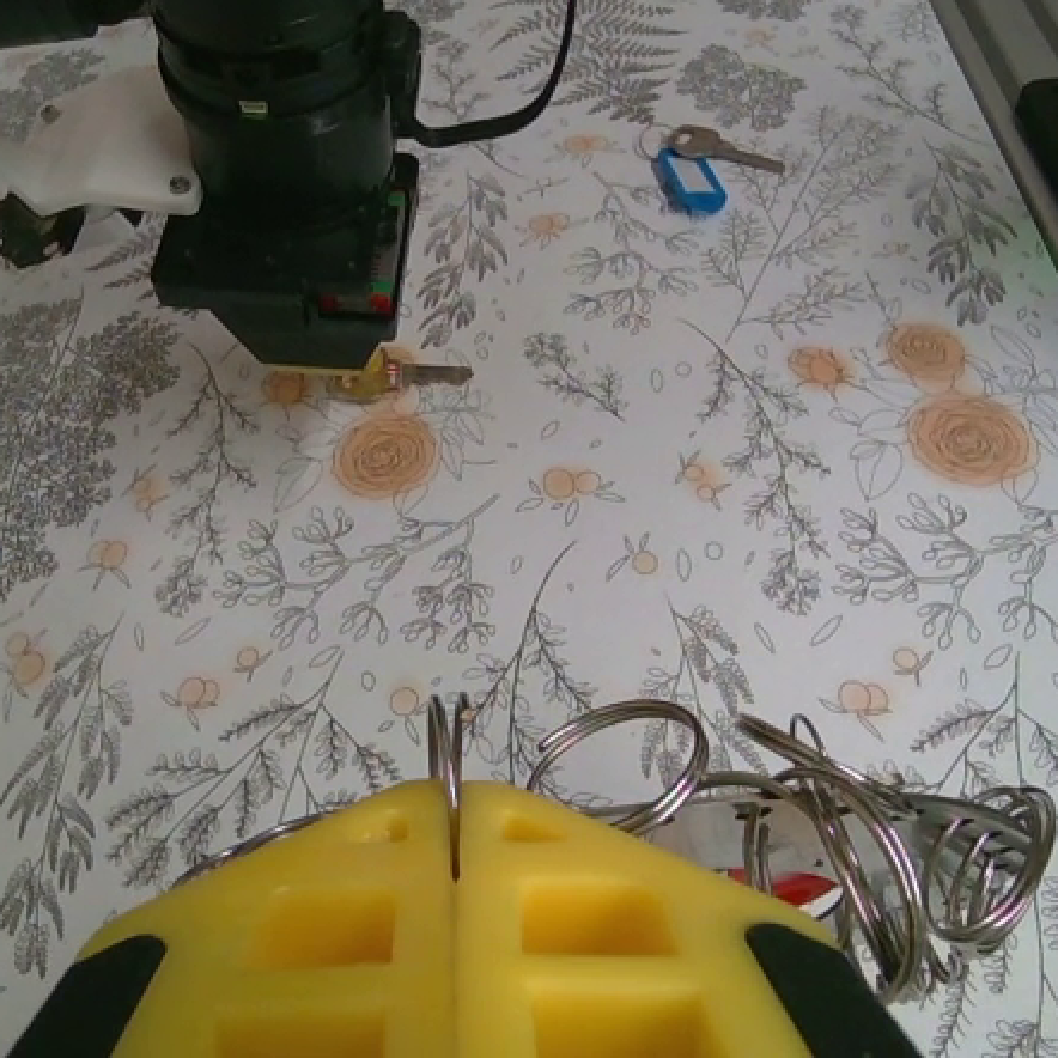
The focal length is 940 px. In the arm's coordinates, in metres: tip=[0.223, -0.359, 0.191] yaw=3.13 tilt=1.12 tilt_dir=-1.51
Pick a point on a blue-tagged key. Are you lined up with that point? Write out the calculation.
Blue-tagged key: pixel (692, 185)
Where the gripper would land if it went straight down: (562, 1051)
Offset right in the picture ≈ 0.087 m
Offset up in the picture ≈ 0.321 m
Picture right, in the arm's axes = (cos(yaw), sin(yaw)) = (cos(3.13), sin(3.13)) = (-1.000, 0.012)
Picture up, in the arm's axes = (-sin(yaw), cos(yaw)) = (-0.012, -1.000)
Move = offset right · picture right + offset up · picture up = 0.087 · (-1.000, 0.012) + 0.321 · (-0.012, -1.000) = (-0.091, -0.320) m
Goal = tip + move = (0.223, -0.359) + (-0.091, -0.320) = (0.132, -0.679) m
Distance to move = √((-0.091)² + (-0.320)²) = 0.333 m
Lined up (within 0.02 m)? 0.333 ≥ 0.02, so no
